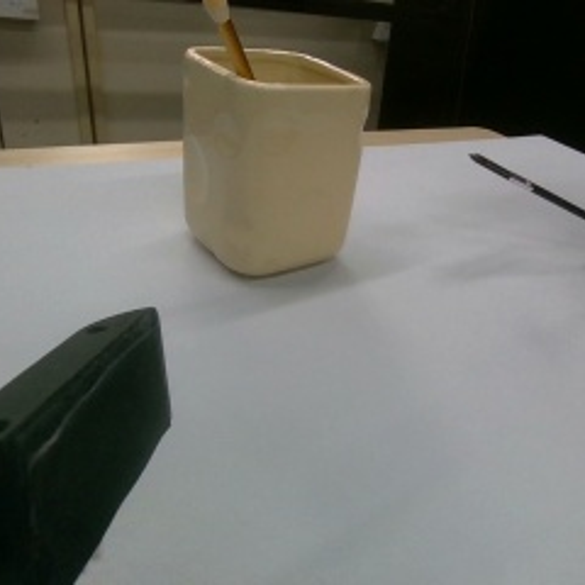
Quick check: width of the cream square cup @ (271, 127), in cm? 9.9 cm
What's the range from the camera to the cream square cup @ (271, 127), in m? 0.254 m
